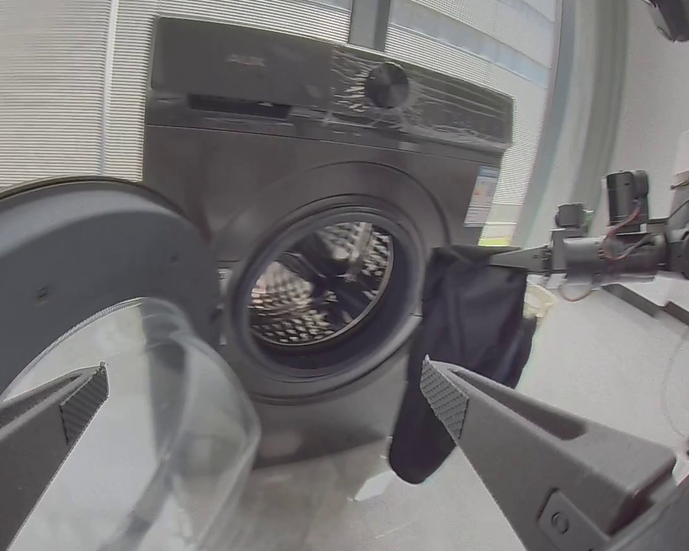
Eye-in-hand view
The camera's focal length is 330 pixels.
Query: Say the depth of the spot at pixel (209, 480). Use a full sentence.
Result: The distance from the camera to the spot at pixel (209, 480) is 31.5 cm.
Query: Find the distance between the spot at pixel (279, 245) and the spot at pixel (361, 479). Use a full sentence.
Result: The 3D distance between the spot at pixel (279, 245) and the spot at pixel (361, 479) comes to 62.5 cm.
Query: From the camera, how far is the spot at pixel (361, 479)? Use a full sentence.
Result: In camera coordinates, the spot at pixel (361, 479) has a depth of 75.1 cm.
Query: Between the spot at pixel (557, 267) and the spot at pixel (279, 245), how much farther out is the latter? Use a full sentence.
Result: From the camera, the spot at pixel (279, 245) is more distant than the spot at pixel (557, 267) by 10.2 cm.
